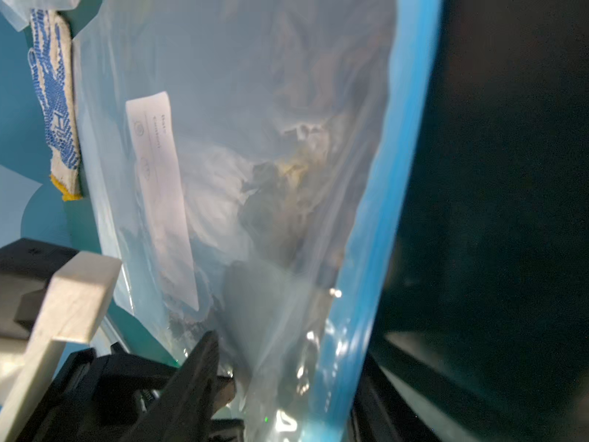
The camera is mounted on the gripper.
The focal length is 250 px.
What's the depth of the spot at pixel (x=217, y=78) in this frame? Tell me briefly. Seen from the camera, the spot at pixel (x=217, y=78) lies at a depth of 98mm.
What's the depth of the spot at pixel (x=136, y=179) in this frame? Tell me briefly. Seen from the camera, the spot at pixel (x=136, y=179) lies at a depth of 175mm.
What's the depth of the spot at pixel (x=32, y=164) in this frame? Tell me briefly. Seen from the camera, the spot at pixel (x=32, y=164) lies at a depth of 370mm.
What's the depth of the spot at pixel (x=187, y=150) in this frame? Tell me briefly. Seen from the camera, the spot at pixel (x=187, y=150) lies at a depth of 126mm.
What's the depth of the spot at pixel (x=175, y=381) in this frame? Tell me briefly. Seen from the camera, the spot at pixel (x=175, y=381) lies at a depth of 67mm.
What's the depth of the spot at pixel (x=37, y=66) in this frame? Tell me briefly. Seen from the camera, the spot at pixel (x=37, y=66) lies at a depth of 281mm.
